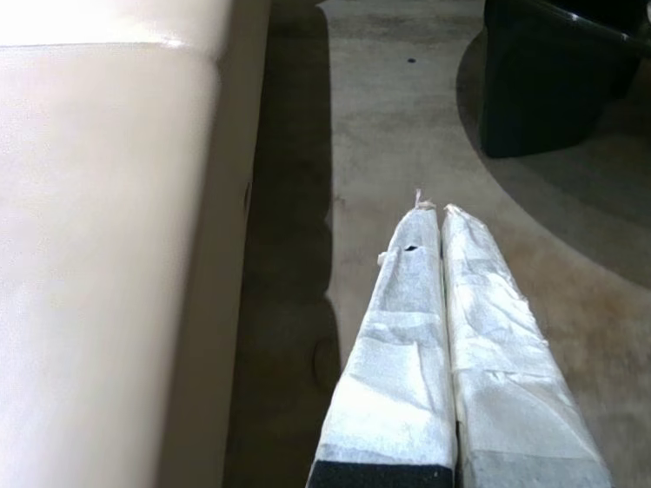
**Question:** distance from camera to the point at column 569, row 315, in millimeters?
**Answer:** 842

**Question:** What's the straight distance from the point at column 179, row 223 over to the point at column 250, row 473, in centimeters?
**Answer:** 43.0

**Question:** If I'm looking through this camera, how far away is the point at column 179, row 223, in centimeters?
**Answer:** 41.8

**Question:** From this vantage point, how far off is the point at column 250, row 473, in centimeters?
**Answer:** 72.1

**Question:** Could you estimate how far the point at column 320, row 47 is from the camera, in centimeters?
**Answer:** 132.9

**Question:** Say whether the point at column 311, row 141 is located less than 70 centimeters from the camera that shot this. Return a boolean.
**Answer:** False

